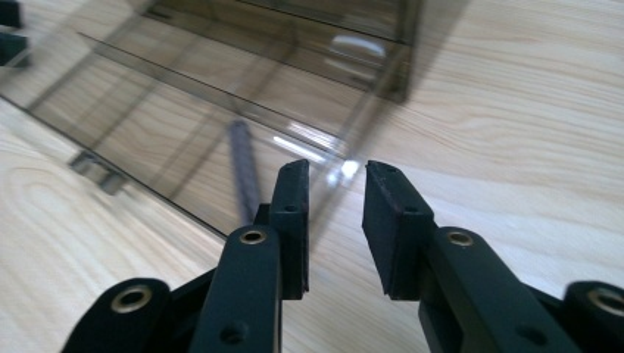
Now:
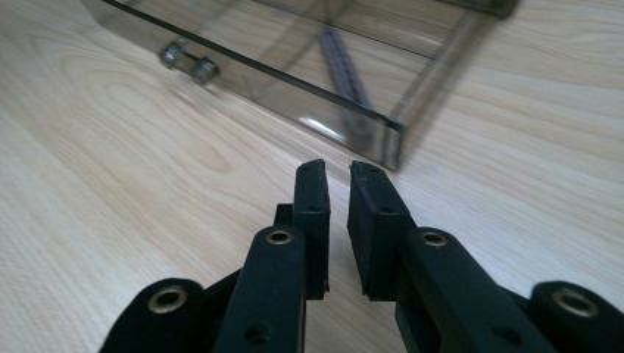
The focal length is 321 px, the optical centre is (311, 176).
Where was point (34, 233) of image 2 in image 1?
out of view
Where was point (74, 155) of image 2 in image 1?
out of view
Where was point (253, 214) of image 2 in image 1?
hidden
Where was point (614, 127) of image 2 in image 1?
[485, 223]
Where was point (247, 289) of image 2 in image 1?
on the gripper
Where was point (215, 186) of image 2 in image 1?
hidden
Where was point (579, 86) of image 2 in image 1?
[460, 177]
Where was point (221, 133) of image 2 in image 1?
[133, 240]
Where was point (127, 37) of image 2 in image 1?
[49, 129]
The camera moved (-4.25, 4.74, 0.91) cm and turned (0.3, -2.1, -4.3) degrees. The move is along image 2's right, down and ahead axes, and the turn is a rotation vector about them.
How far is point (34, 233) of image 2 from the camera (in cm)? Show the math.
In image 1: out of view, so can't triangulate
Depth ≈ 13.9 cm
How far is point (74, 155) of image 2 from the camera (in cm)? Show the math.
In image 1: out of view, so can't triangulate
Depth ≈ 16.0 cm
